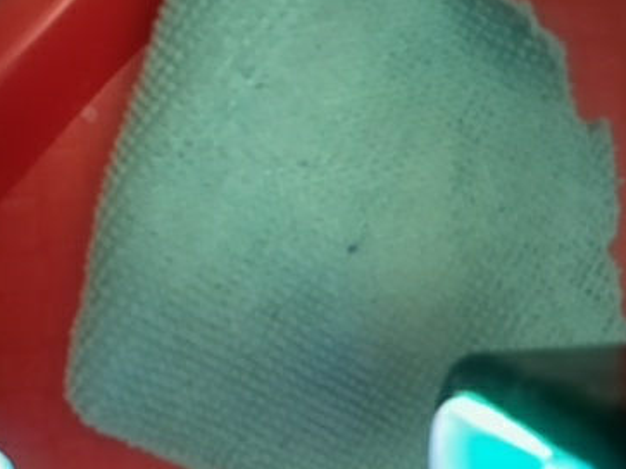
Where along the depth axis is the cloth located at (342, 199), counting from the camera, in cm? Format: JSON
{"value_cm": 8.9}
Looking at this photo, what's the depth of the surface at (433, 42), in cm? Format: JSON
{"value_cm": 9.2}
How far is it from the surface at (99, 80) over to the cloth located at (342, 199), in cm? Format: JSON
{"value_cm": 4.3}
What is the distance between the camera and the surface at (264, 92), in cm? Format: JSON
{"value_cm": 8.2}
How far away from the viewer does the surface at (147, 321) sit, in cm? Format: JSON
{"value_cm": 8.1}
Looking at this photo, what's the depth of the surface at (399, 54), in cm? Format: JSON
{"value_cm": 9.0}
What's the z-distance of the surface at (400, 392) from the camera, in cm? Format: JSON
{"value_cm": 9.2}
